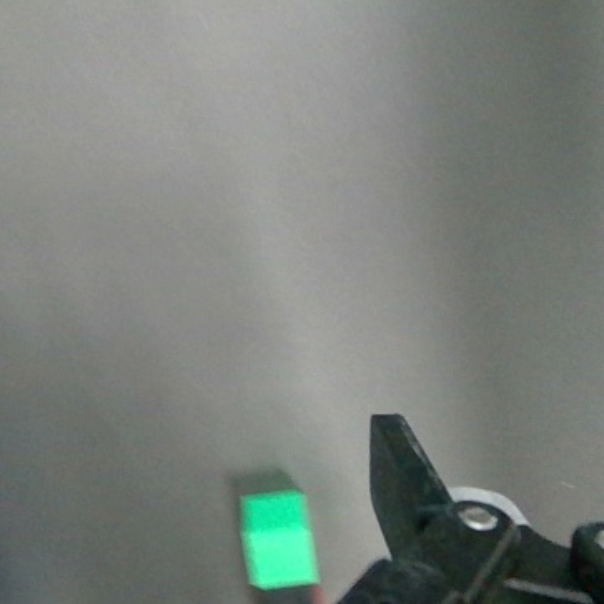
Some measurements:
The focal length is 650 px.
Hey, is the green cube located at (275, 541) within 33 cm of your fingertips right now? True or false? If something is missing from the image, reply "n/a".
true
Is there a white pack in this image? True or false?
false
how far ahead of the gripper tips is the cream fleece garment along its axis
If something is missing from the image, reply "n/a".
n/a
